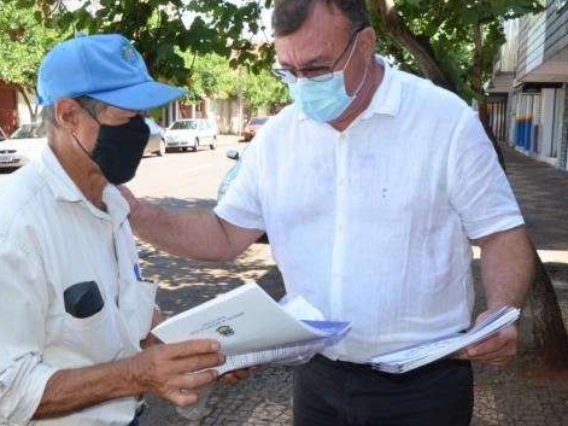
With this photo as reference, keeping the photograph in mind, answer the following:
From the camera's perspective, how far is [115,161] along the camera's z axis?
6.50 feet

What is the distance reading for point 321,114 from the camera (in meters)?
2.29

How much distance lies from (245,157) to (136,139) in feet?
1.86

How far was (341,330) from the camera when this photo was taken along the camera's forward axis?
79.0 inches

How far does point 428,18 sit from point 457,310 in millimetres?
5094

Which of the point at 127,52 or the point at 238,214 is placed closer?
the point at 127,52

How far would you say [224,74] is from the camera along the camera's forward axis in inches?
1857

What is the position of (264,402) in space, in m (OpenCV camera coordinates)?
(-0.12, 1.23, 4.62)

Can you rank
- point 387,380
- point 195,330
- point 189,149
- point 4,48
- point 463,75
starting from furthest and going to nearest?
point 189,149 → point 4,48 → point 463,75 → point 387,380 → point 195,330

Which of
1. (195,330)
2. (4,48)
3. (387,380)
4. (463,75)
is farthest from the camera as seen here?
(4,48)

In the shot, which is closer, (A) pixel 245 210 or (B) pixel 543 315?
(A) pixel 245 210

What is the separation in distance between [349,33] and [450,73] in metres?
3.22

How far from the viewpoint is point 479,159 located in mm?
2172

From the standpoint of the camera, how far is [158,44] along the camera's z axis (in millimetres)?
4520

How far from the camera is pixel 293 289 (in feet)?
7.88

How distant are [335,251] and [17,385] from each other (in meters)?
1.03

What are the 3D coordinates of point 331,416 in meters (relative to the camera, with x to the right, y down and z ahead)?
(0.16, 0.68, 2.38)

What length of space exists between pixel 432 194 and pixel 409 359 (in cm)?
51

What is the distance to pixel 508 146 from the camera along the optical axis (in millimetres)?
41213

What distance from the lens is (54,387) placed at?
1640 mm

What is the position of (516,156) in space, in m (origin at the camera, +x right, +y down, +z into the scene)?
(10.16, -2.47, 31.07)

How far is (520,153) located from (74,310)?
3361 centimetres

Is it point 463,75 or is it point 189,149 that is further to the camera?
point 189,149
